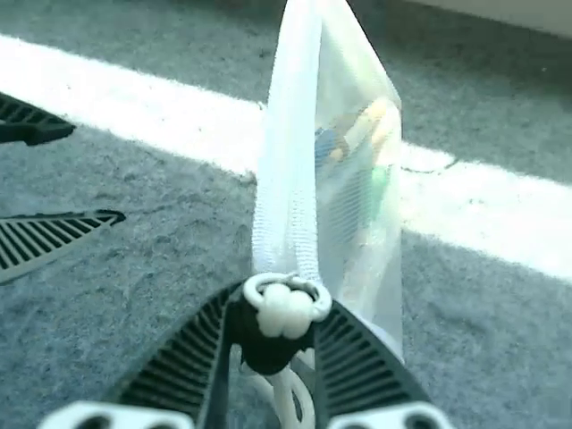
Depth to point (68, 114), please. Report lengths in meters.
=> 0.301 m.
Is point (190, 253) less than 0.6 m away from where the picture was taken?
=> Yes.
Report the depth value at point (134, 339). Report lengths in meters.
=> 0.218 m.
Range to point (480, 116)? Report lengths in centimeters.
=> 33.2 cm.
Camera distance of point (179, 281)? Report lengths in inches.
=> 9.3 in.
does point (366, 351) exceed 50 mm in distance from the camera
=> Yes.
